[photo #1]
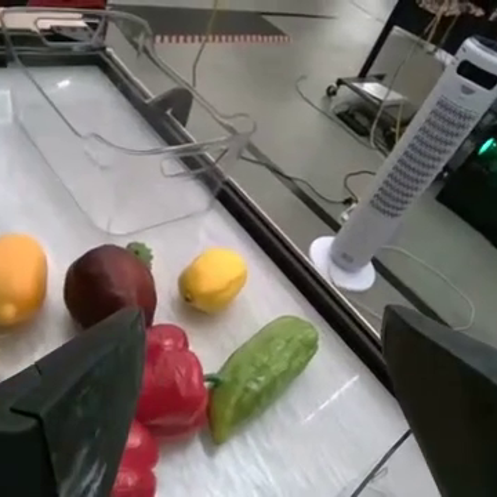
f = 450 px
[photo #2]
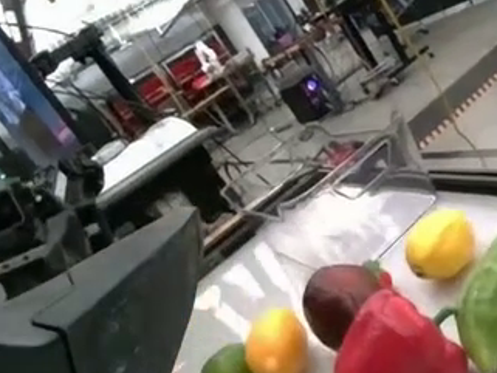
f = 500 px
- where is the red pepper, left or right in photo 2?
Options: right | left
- right
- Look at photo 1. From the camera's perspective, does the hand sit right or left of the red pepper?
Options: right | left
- right
